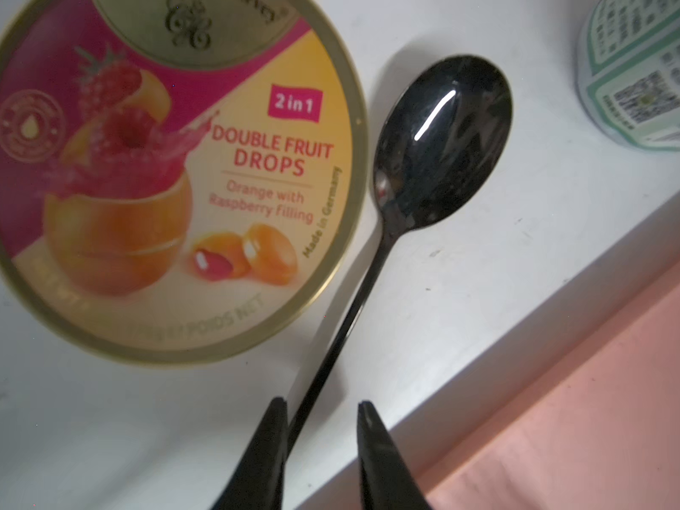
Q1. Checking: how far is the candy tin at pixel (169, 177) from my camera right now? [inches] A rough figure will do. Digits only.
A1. 3

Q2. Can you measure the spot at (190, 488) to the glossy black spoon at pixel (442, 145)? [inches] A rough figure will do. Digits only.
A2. 6

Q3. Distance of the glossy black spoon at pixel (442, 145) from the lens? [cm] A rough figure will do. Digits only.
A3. 9

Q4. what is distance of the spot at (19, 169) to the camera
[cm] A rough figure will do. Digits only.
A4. 7

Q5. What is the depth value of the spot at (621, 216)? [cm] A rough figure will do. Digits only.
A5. 11

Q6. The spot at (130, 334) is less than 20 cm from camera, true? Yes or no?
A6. Yes.

